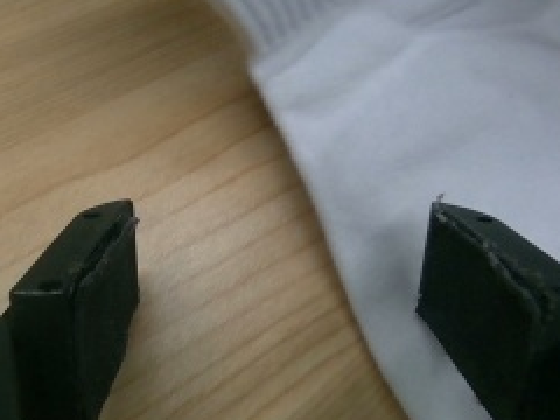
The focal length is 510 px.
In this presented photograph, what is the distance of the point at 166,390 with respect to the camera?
9.6 centimetres

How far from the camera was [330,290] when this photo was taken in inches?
4.43

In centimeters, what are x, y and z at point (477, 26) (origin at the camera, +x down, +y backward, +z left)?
(-5.1, -14.7, -5.5)

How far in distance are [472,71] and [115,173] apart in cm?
9.4

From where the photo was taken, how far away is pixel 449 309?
0.087 metres

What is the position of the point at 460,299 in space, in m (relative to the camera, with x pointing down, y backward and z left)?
(0.014, -0.084, -0.029)

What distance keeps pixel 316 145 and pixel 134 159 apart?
44 millimetres

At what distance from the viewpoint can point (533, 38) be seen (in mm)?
152

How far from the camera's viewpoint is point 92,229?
0.254 feet

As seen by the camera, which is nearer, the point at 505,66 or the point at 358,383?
the point at 358,383

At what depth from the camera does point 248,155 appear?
128mm

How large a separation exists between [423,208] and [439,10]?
6.5cm

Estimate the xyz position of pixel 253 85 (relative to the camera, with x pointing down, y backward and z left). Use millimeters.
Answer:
(-35, -141, 8)

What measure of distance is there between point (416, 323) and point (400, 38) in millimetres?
78

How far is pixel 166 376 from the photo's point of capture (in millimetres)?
97

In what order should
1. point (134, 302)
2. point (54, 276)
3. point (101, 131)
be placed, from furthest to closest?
point (101, 131), point (134, 302), point (54, 276)

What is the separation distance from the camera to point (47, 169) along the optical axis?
11.7cm

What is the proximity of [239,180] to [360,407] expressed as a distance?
57 mm

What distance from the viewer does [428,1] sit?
0.460ft

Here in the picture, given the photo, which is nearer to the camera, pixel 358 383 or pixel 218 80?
pixel 358 383

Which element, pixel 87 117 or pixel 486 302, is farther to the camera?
pixel 87 117

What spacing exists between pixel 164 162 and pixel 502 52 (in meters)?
0.095

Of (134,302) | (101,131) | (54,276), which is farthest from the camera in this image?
(101,131)
